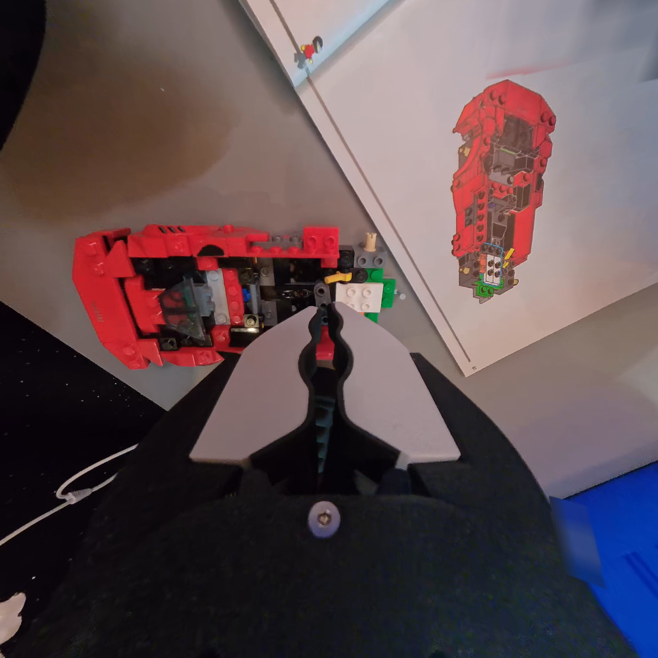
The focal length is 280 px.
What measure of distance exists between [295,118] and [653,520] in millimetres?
376

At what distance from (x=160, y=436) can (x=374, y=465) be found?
0.054 metres

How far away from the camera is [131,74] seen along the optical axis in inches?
4.31

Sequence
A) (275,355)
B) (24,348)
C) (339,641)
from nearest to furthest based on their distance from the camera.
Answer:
(339,641) < (275,355) < (24,348)

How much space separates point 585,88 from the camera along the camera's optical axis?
11.5 cm

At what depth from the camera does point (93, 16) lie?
10.1 centimetres

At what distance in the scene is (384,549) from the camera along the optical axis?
46 mm

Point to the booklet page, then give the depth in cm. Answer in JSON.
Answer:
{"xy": [409, 160], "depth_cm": 12.6}

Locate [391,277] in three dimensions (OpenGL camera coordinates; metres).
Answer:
(0.035, 0.029, -0.154)

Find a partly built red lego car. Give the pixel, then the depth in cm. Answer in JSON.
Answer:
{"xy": [178, 249], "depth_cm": 11.4}

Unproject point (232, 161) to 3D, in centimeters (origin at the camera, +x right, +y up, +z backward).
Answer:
(-4.4, 7.6, -12.5)

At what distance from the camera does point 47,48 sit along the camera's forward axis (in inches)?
4.13

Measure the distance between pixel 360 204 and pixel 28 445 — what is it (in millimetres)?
258

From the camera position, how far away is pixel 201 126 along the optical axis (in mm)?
118

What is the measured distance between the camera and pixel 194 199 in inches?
5.19

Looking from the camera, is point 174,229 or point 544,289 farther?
point 544,289

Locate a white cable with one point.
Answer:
[71,495]

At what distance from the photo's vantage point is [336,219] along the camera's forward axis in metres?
0.139

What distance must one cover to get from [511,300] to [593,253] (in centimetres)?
4.5

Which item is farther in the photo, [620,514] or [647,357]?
[620,514]
